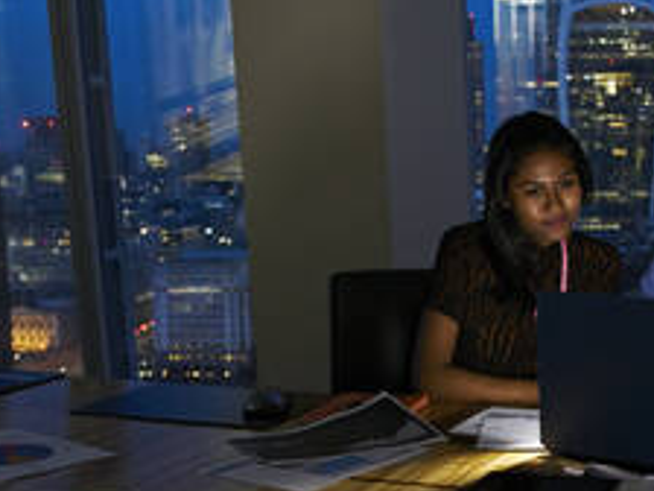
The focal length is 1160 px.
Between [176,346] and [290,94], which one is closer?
[290,94]

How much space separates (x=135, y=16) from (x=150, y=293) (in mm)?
1079

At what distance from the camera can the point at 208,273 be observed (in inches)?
176

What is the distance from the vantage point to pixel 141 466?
6.30 feet

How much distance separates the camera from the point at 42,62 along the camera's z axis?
4.60m

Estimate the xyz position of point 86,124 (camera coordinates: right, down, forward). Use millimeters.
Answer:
(-934, -476, 4611)

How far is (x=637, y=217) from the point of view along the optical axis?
3.54 m

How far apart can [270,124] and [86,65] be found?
131 centimetres

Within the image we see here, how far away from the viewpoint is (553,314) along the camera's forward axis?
1.72 meters

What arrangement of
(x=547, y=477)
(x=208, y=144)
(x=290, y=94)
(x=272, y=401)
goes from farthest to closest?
(x=208, y=144)
(x=290, y=94)
(x=272, y=401)
(x=547, y=477)

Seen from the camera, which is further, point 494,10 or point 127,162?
point 127,162

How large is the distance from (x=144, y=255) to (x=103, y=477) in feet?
9.27

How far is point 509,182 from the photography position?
2516 millimetres

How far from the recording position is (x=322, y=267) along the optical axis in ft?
11.8

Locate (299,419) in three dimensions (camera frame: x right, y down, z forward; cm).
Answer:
(-5, 32, 218)

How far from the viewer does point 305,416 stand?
7.19 ft

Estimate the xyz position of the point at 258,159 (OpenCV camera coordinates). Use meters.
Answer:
(-0.21, -0.27, 3.62)

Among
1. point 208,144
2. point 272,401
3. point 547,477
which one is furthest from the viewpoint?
point 208,144

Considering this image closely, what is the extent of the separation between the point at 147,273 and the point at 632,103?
208 centimetres

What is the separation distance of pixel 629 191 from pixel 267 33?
121 centimetres

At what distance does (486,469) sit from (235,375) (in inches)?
107

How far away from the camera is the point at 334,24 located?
135 inches

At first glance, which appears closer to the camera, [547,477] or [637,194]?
[547,477]
